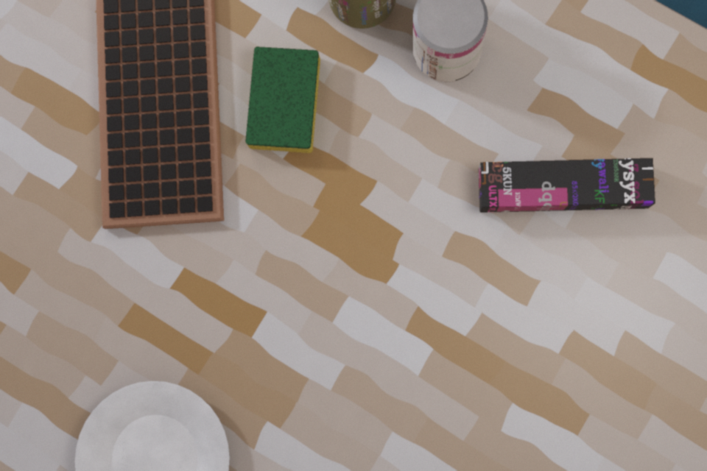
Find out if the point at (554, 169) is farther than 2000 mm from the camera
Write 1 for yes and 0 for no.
0

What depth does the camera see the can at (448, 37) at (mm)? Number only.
1037

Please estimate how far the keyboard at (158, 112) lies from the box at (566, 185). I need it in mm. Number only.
440

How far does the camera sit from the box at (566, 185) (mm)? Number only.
1086

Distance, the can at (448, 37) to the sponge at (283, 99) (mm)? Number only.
196

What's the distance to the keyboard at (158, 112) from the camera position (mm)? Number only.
1140

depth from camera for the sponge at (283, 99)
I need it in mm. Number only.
1124

